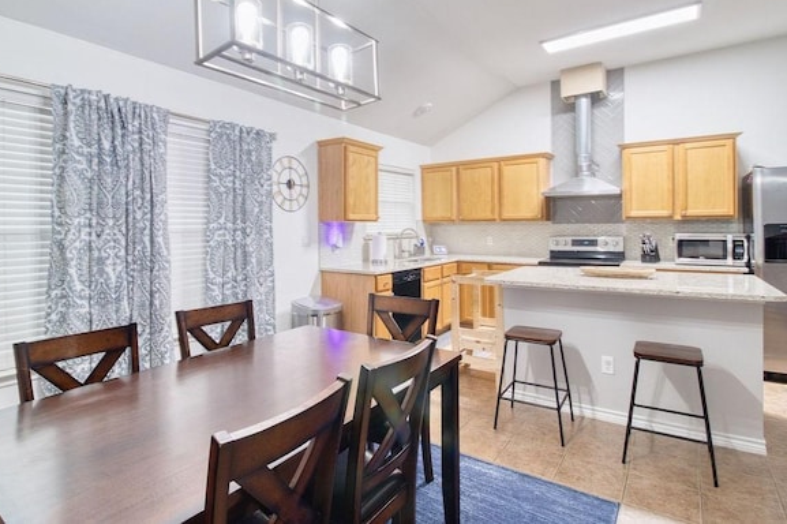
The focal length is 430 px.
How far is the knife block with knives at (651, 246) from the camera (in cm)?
491.0
